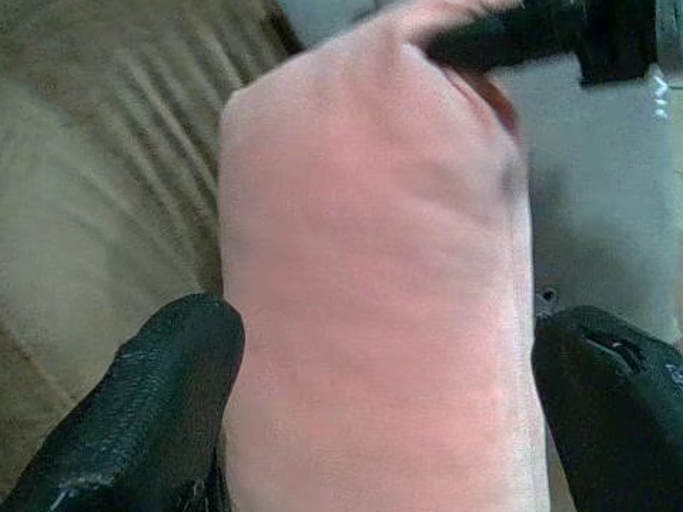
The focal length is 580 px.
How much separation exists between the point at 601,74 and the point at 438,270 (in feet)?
0.40

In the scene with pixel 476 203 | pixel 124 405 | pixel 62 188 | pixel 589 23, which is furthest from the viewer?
pixel 62 188

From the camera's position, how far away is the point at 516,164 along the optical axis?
32.3cm

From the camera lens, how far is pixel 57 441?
6.3 cm

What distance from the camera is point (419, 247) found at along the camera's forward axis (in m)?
0.32

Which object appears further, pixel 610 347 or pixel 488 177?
pixel 488 177

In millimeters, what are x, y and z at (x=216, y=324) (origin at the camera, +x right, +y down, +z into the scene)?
(-20, 11, 92)

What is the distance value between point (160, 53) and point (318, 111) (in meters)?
0.31

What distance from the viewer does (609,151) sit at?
1.455 ft

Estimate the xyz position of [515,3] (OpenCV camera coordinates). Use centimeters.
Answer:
(8.3, -12.0, 28.2)

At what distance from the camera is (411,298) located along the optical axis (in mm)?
326

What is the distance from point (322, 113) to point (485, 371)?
172 mm

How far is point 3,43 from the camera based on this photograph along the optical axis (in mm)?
492

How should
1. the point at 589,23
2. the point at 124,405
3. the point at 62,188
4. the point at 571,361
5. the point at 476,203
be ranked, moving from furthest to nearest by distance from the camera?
the point at 62,188
the point at 476,203
the point at 589,23
the point at 571,361
the point at 124,405

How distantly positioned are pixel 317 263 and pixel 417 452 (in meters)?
0.12

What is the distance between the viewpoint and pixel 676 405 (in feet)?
0.22

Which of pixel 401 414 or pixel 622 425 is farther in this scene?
pixel 401 414

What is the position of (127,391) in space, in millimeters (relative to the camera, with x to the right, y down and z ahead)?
(-25, 16, 68)

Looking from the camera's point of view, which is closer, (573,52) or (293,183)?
(573,52)

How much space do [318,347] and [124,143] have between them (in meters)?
0.30

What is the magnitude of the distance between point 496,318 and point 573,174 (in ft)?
0.56

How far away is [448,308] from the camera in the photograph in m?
0.32

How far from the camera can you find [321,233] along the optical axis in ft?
1.11
